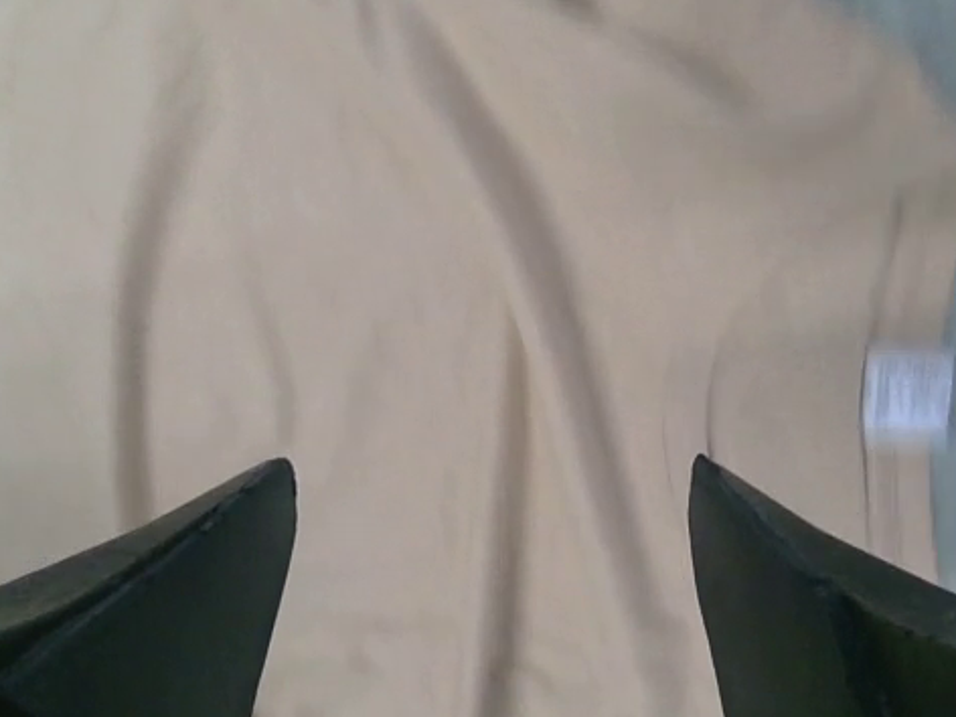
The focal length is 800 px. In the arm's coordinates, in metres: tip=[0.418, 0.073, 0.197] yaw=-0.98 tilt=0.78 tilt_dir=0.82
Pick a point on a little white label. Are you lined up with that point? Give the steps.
Little white label: at (908, 383)
Spot straight below the gripper: (605, 373)
Gap right in the image ≈ 0.115 m
Gap up in the image ≈ -0.001 m
Image right, in the arm's axes = (cos(yaw), sin(yaw)) = (cos(-0.98), sin(-0.98)) = (0.557, -0.830)
Image up, in the arm's axes = (-sin(yaw), cos(yaw)) = (0.830, 0.557)
Move = gap right × image right + gap up × image up = 0.115 × (0.557, -0.830) + (-0.001) × (0.830, 0.557) = (0.063, -0.096) m
Target = tip + move = (0.418, 0.073) + (0.063, -0.096) = (0.481, -0.023) m
Distance to move = √(0.063² + (-0.096)²) = 0.115 m
Lined up (within 0.02 m)? 0.115 ≥ 0.02, so no
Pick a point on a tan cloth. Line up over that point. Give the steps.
Tan cloth: at (489, 211)
Spot straight below the gripper: (605, 373)
Gap right in the image ≈ -0.048 m
Gap up in the image ≈ 0.066 m
Image right, in the arm's axes = (cos(yaw), sin(yaw)) = (cos(-0.98), sin(-0.98)) = (0.557, -0.830)
Image up, in the arm's axes = (-sin(yaw), cos(yaw)) = (0.830, 0.557)
Move = gap right × image right + gap up × image up = -0.048 × (0.557, -0.830) + 0.066 × (0.830, 0.557) = (0.028, 0.077) m
Target = tip + move = (0.418, 0.073) + (0.028, 0.077) = (0.446, 0.150) m
Distance to move = √(0.028² + 0.077²) = 0.082 m
Lined up before moving (within 0.02 m)? 0.082 ≥ 0.02, so no
